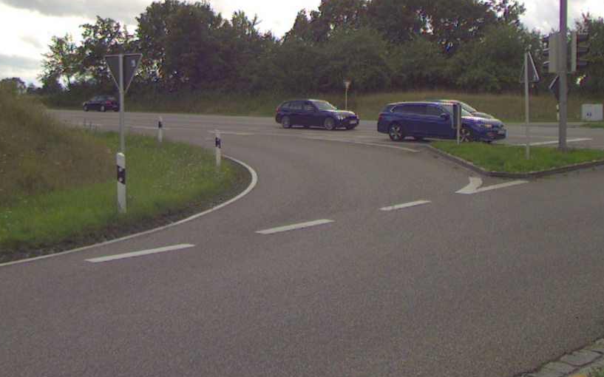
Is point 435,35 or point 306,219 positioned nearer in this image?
point 306,219

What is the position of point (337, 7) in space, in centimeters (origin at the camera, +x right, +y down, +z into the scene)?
(365, -1820, 7539)

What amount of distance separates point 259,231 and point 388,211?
8.53 feet

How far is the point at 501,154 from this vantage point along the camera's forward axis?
19234 mm

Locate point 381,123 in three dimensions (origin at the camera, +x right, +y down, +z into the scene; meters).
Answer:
(3.05, -2.49, 29.10)

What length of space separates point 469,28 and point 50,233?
70811 mm

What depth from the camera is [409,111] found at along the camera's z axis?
28.2 meters

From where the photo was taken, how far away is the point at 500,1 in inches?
3036

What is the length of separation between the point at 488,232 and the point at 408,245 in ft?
4.68

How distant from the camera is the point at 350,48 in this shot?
65.1 metres

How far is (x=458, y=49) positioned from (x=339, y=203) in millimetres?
54494

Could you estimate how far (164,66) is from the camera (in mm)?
74826

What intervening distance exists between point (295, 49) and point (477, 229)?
188 feet

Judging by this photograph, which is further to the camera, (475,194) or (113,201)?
(475,194)

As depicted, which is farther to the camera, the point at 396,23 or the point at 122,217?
the point at 396,23

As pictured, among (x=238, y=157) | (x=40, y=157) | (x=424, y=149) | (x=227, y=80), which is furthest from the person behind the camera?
(x=227, y=80)

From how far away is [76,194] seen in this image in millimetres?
13742

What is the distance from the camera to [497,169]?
57.4 feet

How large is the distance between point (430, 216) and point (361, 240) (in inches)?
87.4

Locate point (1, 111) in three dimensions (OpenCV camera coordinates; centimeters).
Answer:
(-794, -191, 1844)

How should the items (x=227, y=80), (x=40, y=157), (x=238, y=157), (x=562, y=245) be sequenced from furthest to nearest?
(x=227, y=80) → (x=238, y=157) → (x=40, y=157) → (x=562, y=245)

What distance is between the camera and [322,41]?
212 ft

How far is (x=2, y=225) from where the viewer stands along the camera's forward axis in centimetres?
948
